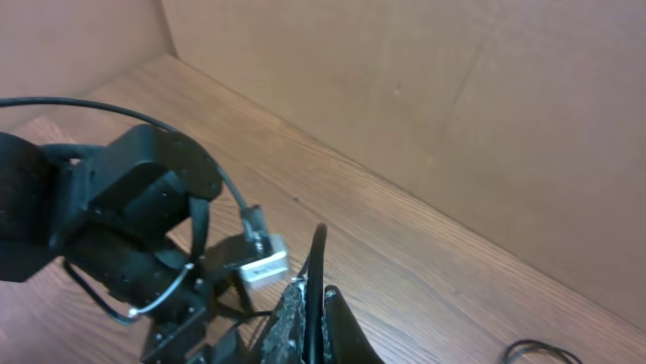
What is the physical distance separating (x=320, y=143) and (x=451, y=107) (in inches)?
13.81

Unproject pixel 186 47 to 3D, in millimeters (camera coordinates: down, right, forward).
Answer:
(-391, -394, 957)

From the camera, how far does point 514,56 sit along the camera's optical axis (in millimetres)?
430

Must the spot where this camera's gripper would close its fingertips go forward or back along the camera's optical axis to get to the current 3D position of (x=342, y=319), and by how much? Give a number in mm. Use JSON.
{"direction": "back", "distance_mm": 25}

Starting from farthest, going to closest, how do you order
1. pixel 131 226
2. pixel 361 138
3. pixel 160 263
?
pixel 361 138, pixel 160 263, pixel 131 226

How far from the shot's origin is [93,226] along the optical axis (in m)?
0.225

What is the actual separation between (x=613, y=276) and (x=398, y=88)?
1.532ft

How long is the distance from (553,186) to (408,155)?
247mm

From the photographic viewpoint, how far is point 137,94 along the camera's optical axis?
35.91 inches

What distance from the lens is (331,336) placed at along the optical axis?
6.5 cm

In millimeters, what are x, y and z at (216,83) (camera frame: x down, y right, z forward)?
(-281, -302, 951)

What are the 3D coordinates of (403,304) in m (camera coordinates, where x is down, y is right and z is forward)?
(0.218, 0.145, 0.572)

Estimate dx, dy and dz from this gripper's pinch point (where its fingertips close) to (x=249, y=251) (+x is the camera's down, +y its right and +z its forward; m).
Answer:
(0.025, -0.059, 0.181)

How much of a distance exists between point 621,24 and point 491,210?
1.123 ft

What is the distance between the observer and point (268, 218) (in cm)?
67.4

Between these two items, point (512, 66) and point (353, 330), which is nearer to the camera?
point (353, 330)

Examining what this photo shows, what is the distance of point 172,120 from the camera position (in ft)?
2.780

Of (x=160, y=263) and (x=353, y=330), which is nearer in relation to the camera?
(x=353, y=330)

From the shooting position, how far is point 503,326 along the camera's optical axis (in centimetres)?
55.3

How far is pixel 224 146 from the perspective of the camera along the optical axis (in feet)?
2.617

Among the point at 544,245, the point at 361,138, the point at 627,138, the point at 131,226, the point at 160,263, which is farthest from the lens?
the point at 361,138

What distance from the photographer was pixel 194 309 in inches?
10.15

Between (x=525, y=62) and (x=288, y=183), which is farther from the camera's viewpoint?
(x=288, y=183)

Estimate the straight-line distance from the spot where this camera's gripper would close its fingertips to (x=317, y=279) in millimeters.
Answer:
7

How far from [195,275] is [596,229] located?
22.68 inches

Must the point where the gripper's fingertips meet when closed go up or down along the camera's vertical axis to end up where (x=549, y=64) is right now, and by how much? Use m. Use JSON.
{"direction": "up", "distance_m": 0.181}

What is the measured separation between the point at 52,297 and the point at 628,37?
0.898m
